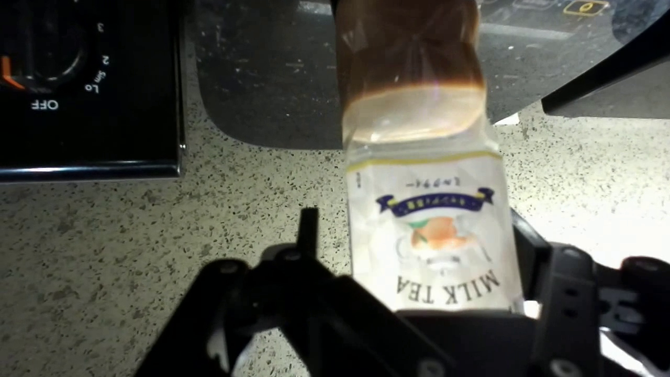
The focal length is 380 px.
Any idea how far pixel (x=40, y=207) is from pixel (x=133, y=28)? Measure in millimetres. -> 187 mm
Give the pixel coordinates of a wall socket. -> I can't see the wall socket here.
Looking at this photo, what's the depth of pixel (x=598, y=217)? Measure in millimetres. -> 486 mm
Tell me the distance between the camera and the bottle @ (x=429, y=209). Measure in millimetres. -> 128 mm
